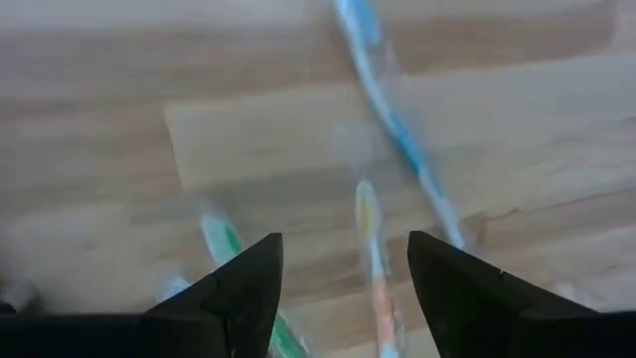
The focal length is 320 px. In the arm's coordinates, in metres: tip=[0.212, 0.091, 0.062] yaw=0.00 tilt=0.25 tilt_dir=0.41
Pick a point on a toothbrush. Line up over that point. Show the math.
Toothbrush: at (359, 20)
Where the gripper would land: (307, 183)
Gap right in the image ≈ 0.024 m
Gap up in the image ≈ 0.083 m
Image right, in the arm's axes = (cos(yaw), sin(yaw)) = (cos(0.00), sin(0.00)) = (1.000, 0.000)
Image up, in the arm's axes = (-sin(yaw), cos(yaw)) = (0.000, 1.000)
Move = gap right × image right + gap up × image up = 0.024 × (1.000, 0.000) + 0.083 × (0.000, 1.000) = (0.024, 0.083) m
Goal = tip + move = (0.212, 0.091) + (0.024, 0.083) = (0.236, 0.174) m
Distance to move = √(0.024² + 0.083²) = 0.086 m
Lined up before moving (within 0.02 m)? 0.086 ≥ 0.02, so no
